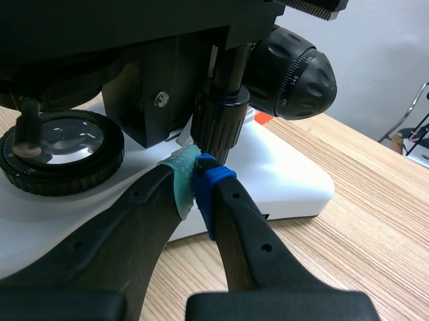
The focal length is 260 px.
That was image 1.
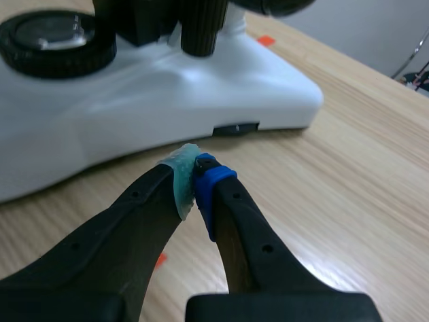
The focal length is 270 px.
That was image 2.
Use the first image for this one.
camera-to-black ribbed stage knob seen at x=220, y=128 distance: 0.13 metres
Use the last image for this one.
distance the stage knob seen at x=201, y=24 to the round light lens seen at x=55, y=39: 0.09 metres
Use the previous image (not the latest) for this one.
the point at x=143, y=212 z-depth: 0.08 metres
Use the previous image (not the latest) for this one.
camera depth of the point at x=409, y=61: 0.97 metres
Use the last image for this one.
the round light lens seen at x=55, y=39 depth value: 0.15 metres
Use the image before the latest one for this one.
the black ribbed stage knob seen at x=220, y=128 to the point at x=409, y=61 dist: 1.16 metres
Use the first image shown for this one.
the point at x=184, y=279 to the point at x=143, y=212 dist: 0.13 metres
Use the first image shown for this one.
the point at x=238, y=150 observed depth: 0.22 metres
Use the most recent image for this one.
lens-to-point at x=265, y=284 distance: 0.06 metres
